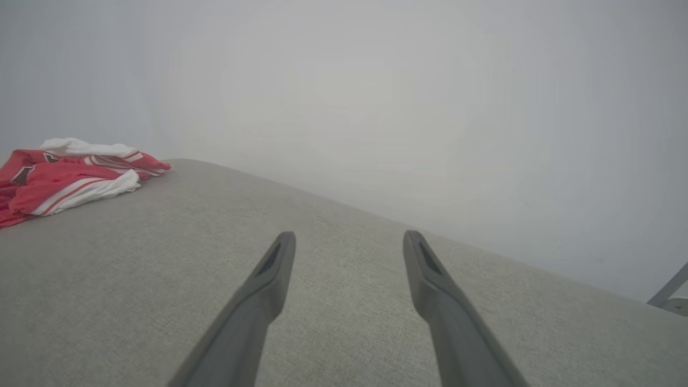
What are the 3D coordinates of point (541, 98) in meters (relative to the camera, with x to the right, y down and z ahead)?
(0.292, -0.139, 0.381)

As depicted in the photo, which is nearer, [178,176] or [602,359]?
[602,359]

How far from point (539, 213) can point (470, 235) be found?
0.123 meters

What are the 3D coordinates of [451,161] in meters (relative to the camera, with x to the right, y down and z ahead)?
(0.194, -0.056, 0.475)

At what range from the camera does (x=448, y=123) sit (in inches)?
17.73

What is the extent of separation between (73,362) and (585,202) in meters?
0.654

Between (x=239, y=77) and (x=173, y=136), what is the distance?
1.174 ft

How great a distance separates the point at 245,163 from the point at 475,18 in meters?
0.583

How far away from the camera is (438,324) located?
71mm

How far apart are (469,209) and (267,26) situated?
0.527 meters

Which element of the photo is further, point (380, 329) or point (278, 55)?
point (278, 55)

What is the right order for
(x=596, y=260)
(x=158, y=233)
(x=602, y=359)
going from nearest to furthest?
(x=602, y=359) < (x=158, y=233) < (x=596, y=260)

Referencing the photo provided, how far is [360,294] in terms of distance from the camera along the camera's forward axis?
27.0 cm

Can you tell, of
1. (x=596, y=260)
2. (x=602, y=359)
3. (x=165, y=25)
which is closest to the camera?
(x=602, y=359)

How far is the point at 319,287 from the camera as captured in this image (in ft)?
0.897

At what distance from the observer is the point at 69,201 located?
1.262 ft

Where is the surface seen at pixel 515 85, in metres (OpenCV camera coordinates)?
(0.256, -0.160, 0.387)

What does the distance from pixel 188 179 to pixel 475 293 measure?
475mm

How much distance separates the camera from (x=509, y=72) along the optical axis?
1.259ft

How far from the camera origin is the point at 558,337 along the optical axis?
0.796 feet

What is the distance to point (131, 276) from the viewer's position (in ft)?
0.897

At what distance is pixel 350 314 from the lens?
0.815ft

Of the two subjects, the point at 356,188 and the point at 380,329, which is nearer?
the point at 380,329
